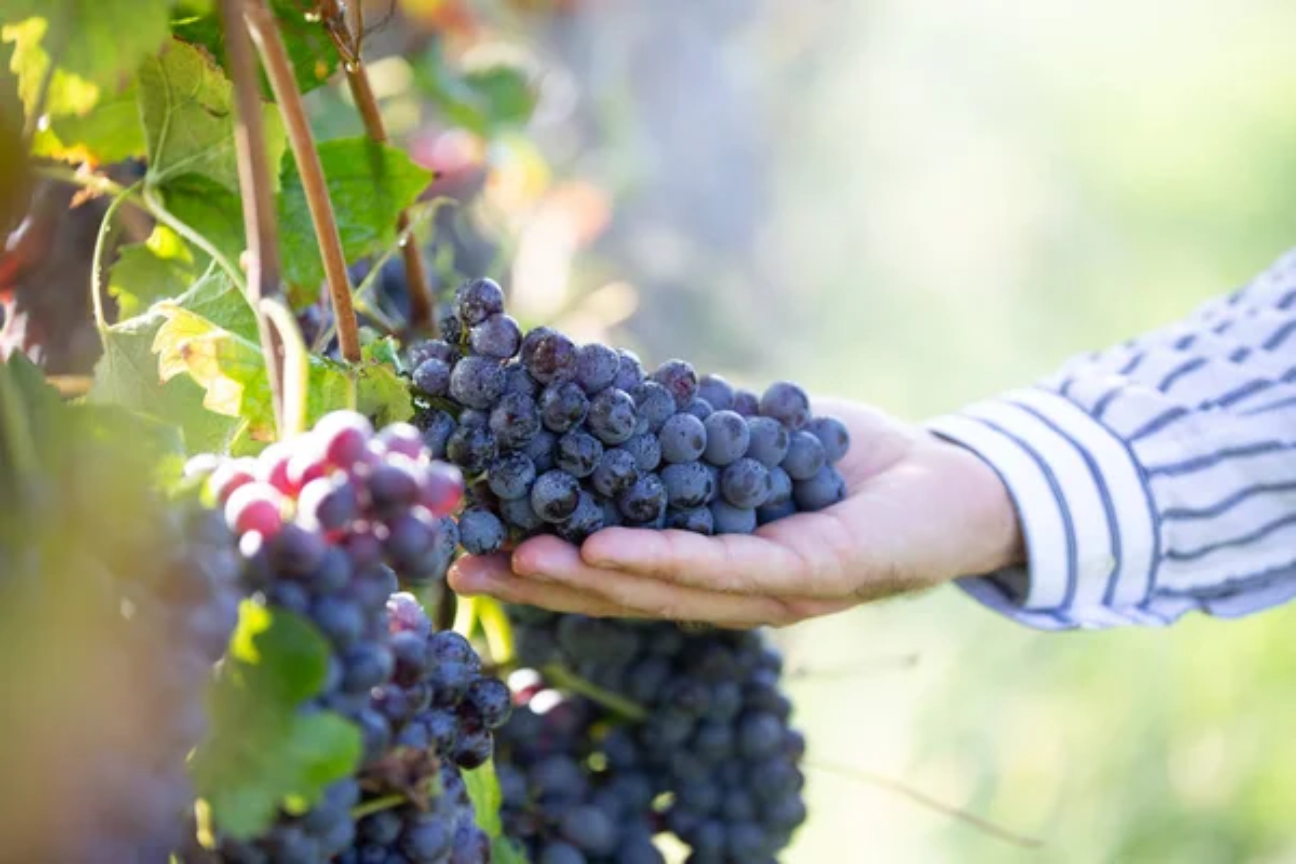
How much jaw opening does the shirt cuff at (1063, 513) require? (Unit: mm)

About 83 millimeters.

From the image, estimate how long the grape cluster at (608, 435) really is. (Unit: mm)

About 132 millimeters.

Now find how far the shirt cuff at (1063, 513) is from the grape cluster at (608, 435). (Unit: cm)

About 25.4 centimeters.

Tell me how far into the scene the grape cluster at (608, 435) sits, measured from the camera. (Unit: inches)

About 25.4 inches.

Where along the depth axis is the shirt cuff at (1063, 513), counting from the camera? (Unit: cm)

About 82.9 centimeters.

